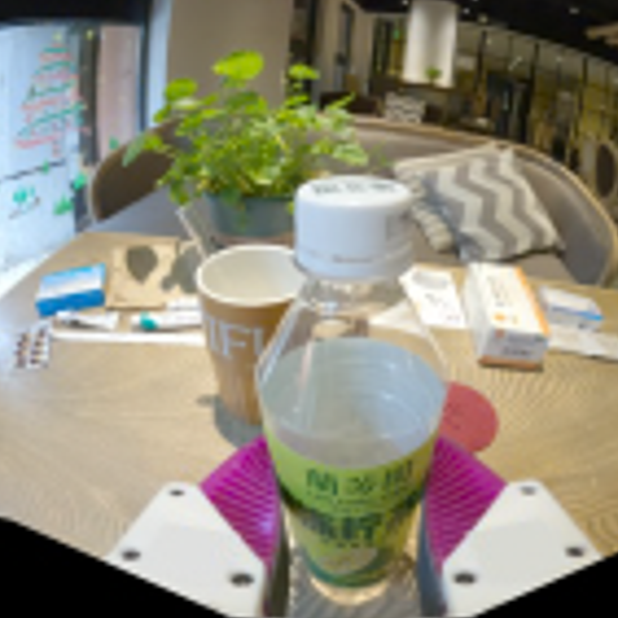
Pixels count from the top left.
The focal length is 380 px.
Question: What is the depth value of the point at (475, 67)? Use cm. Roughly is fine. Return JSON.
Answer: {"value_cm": 448}

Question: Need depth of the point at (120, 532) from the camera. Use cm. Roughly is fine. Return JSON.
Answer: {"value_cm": 21}

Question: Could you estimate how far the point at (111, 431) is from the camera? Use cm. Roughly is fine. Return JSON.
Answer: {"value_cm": 29}

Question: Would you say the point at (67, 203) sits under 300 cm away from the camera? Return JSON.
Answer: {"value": true}

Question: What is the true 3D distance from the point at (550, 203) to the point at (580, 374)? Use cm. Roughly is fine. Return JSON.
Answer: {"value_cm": 108}

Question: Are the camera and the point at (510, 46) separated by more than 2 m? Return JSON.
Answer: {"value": true}

